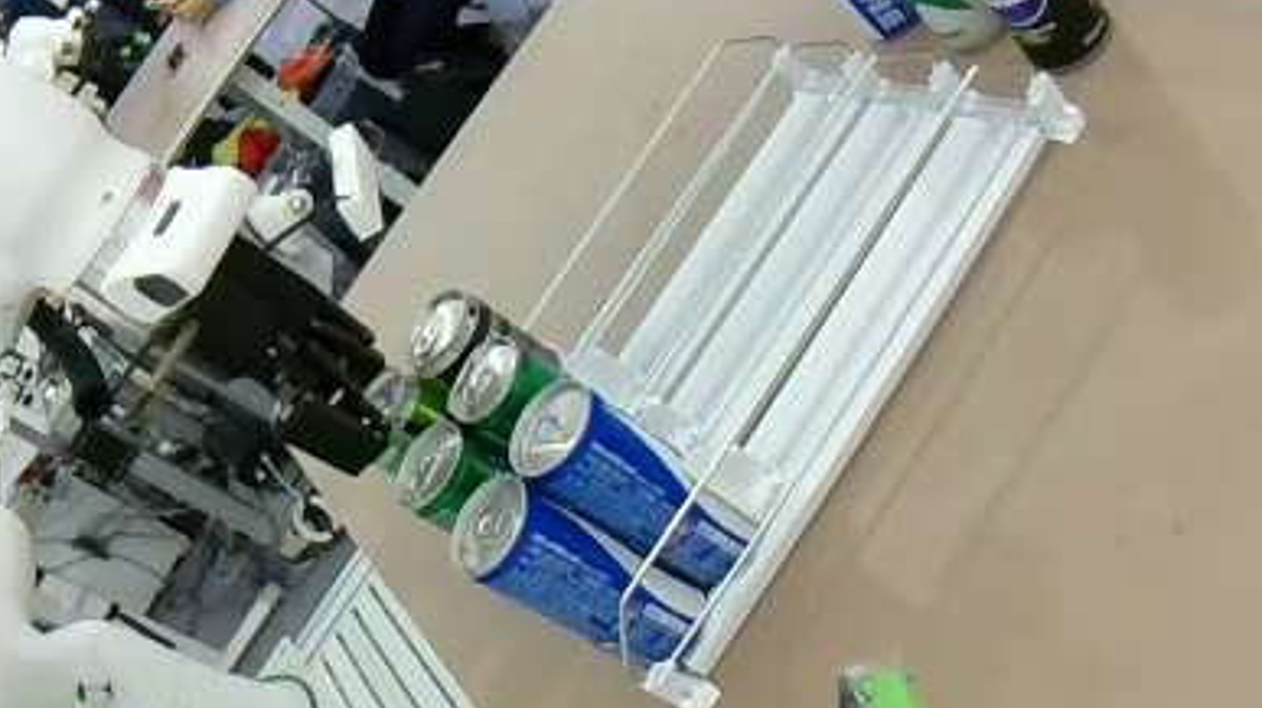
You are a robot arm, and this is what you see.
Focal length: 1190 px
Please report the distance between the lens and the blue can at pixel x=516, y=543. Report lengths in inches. 20.8 in
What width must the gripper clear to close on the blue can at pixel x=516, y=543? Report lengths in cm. 4.6 cm
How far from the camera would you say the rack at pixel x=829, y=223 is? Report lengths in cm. 69.4 cm
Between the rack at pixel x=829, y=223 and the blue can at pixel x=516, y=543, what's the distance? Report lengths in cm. 29.6 cm
